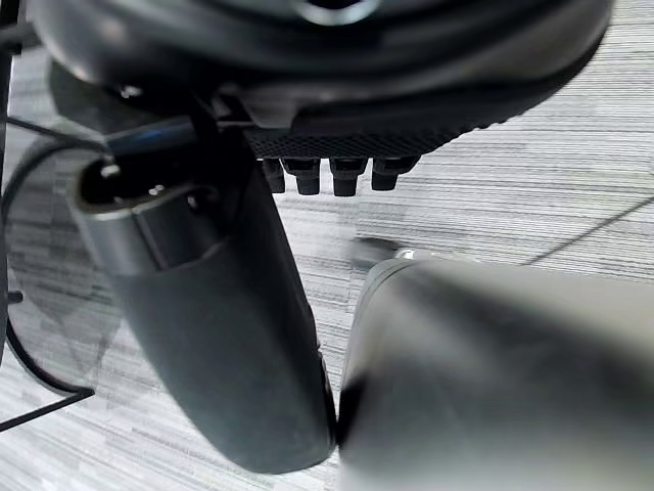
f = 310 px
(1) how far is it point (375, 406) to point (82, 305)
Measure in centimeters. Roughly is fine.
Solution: 108 centimetres.
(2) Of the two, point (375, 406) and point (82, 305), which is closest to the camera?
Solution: Point (375, 406).
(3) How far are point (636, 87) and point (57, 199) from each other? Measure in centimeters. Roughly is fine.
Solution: 138 centimetres.
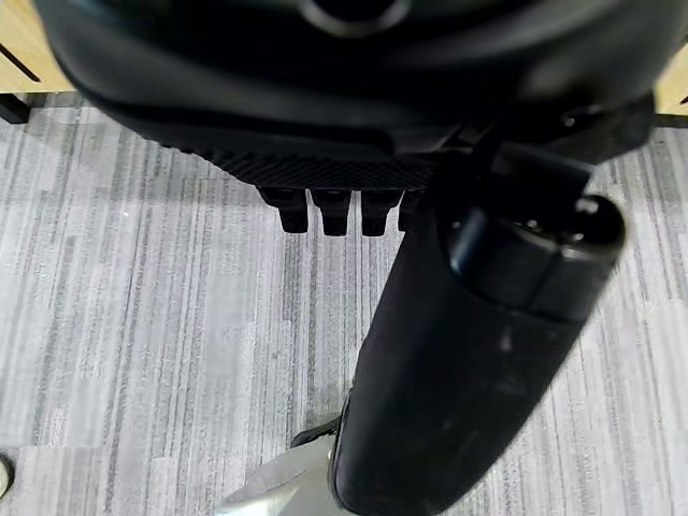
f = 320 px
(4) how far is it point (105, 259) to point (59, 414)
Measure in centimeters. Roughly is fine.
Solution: 27 centimetres.
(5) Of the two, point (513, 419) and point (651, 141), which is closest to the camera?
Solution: Point (513, 419).
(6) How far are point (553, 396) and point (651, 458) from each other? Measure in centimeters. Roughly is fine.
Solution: 21 centimetres.
